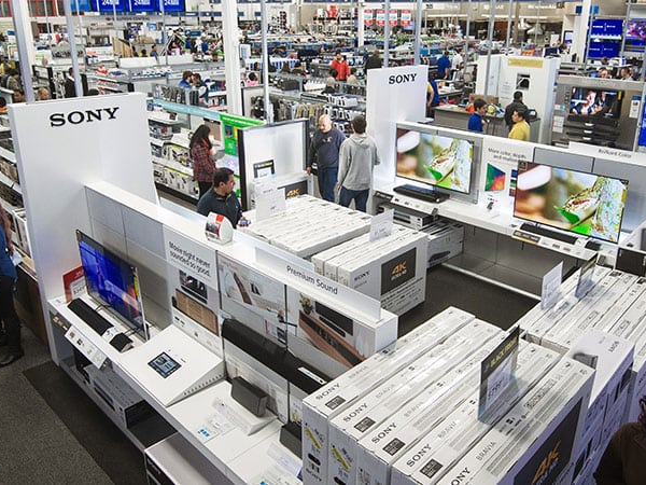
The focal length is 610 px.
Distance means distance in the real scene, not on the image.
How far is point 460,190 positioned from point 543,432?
4332 millimetres

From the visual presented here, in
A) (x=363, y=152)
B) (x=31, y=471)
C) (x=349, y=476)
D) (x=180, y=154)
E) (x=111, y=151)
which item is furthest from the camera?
(x=180, y=154)

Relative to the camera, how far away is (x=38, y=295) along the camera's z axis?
4916 millimetres

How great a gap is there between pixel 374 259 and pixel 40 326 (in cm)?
291

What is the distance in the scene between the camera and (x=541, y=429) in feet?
6.67

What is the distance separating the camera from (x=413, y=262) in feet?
17.1

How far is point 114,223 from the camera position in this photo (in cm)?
415

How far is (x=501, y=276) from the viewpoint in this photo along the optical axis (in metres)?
6.42

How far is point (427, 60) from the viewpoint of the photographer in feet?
56.1

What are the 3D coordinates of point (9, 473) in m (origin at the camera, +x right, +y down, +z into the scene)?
(-1.99, 1.46, 3.79)

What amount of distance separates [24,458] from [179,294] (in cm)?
156

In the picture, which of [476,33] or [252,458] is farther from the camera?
[476,33]

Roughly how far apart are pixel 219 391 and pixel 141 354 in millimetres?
607

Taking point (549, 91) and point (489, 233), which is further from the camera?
point (549, 91)

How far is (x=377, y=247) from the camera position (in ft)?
15.7

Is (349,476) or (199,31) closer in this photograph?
(349,476)

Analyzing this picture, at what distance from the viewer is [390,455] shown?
6.35 feet

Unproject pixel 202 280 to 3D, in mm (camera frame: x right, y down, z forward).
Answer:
(-668, 212, 3361)

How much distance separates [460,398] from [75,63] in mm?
3826

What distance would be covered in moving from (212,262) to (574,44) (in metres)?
17.3

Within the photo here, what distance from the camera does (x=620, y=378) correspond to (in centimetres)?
266

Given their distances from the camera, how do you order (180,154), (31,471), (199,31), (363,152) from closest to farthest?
(31,471) → (363,152) → (180,154) → (199,31)

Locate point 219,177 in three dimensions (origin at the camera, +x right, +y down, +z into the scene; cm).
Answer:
(-83, -52, 484)
